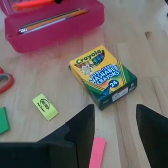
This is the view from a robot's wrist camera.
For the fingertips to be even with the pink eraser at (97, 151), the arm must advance 0.057 metres.
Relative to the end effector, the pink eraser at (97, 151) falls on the left.
